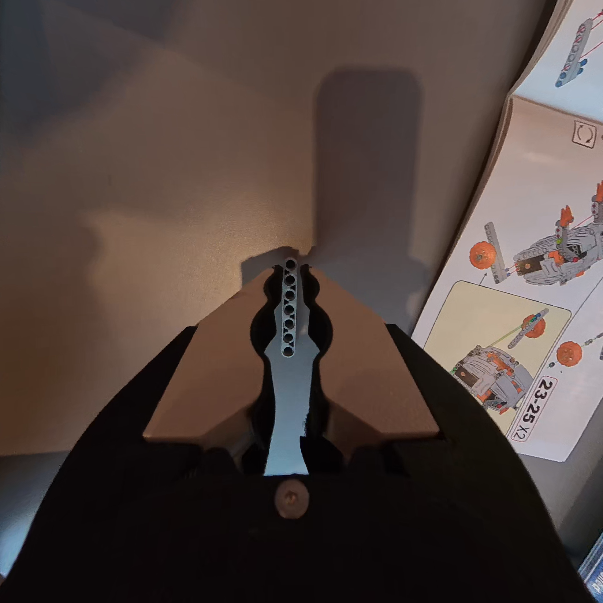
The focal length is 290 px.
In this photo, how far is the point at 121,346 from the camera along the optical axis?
0.549 feet

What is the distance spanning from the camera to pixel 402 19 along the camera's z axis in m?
0.128

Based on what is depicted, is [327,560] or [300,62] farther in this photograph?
[300,62]

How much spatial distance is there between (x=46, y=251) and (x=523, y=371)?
27.4 cm

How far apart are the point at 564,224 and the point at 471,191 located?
4.7cm

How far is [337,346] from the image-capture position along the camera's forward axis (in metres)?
0.088

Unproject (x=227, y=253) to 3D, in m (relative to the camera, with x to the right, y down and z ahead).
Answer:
(-0.039, -0.026, 0.154)

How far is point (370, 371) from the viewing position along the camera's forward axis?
0.080 meters

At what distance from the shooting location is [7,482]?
19.1 cm

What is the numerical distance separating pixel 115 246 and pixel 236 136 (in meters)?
0.084

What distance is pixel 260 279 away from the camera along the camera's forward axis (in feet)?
0.395

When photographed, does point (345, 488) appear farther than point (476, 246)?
No

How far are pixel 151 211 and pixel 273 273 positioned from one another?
77 millimetres

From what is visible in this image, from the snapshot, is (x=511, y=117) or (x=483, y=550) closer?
(x=483, y=550)

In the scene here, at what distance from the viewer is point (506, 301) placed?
0.163 meters

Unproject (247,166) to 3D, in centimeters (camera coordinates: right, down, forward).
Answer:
(-2.7, -6.7, 14.3)

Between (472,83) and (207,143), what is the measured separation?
5.02 inches

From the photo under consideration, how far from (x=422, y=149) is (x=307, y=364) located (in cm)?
12.8

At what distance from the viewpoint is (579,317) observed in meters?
0.168

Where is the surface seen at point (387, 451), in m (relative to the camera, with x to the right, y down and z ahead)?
(0.018, 0.031, 0.063)

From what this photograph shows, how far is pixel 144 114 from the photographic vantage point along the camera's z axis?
13.5cm
